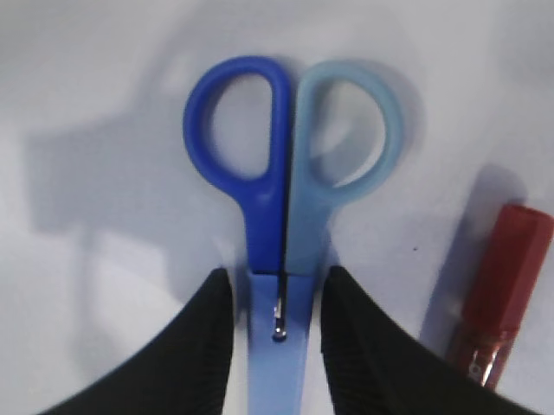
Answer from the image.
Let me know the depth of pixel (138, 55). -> ~4.1 inches
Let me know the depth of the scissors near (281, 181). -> ~4.1 inches
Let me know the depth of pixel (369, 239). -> ~4.5 inches
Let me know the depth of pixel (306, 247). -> ~4.3 inches
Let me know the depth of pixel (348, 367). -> ~3.5 inches
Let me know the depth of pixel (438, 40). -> ~3.9 inches
